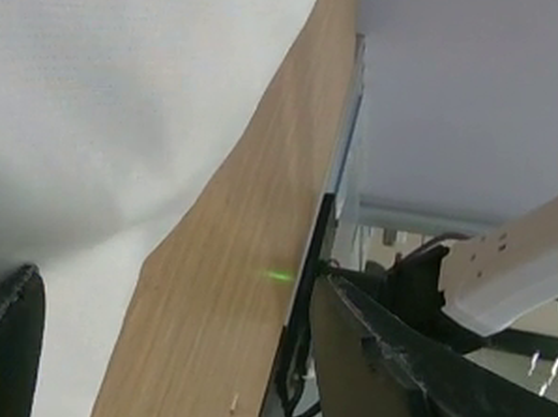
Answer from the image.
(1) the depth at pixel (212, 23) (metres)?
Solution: 0.156 m
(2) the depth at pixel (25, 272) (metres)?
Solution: 0.136 m
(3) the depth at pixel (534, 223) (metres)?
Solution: 0.547 m
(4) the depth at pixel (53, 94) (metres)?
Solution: 0.121 m
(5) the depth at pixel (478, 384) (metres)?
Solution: 0.090 m
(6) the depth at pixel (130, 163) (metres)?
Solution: 0.151 m
